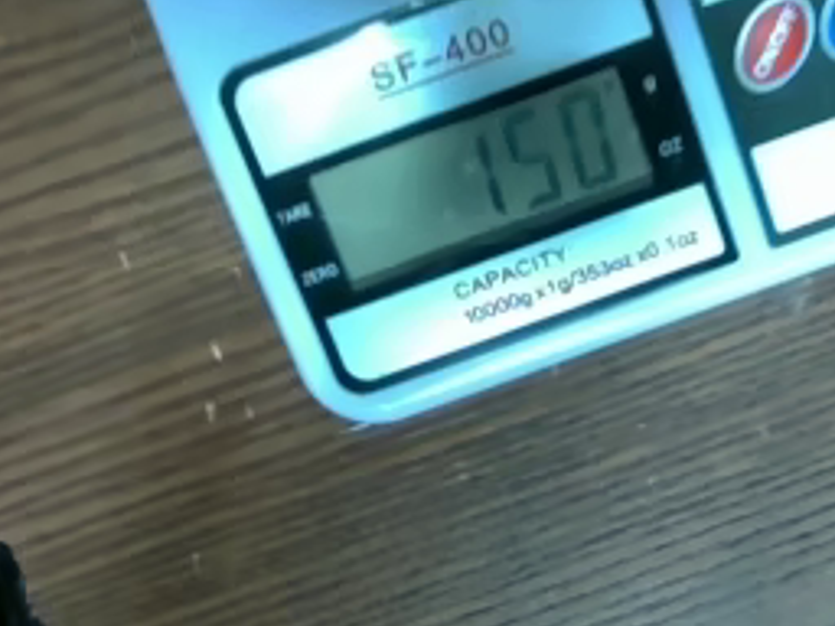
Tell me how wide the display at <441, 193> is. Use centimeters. 1.9 cm.
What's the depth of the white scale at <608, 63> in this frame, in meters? 0.166 m.
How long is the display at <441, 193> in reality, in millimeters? 51 mm.
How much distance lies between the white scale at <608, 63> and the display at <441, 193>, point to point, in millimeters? 33 mm.
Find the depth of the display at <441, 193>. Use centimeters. 16.9 cm.
